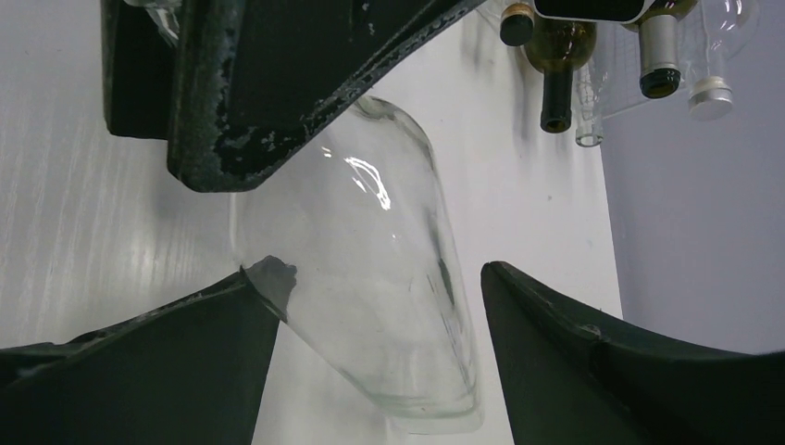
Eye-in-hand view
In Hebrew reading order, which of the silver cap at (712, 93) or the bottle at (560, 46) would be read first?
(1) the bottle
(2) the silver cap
2
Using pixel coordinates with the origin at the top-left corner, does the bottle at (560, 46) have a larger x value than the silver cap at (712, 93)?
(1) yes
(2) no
2
